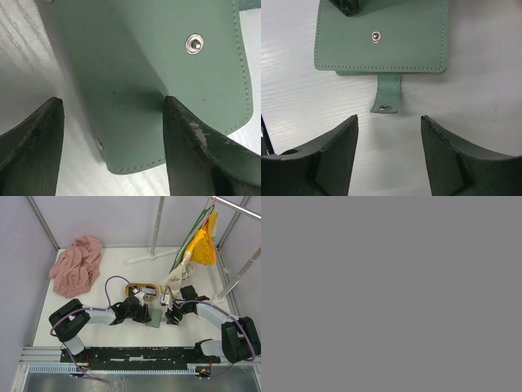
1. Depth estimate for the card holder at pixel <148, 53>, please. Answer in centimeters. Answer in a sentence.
I'd say 14.2 cm.
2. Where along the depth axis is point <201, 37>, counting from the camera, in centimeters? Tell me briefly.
14.7 cm, roughly.
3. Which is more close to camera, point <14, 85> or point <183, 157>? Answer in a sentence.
I'd say point <183, 157>.
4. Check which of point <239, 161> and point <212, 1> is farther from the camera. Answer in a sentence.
Point <212, 1>, it's more distant.
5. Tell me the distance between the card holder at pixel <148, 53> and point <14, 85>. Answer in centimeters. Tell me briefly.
Just about 5.6 cm.
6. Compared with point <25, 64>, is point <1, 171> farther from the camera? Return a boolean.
false
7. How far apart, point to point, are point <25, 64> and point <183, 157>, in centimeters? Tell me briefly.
About 7.5 cm apart.
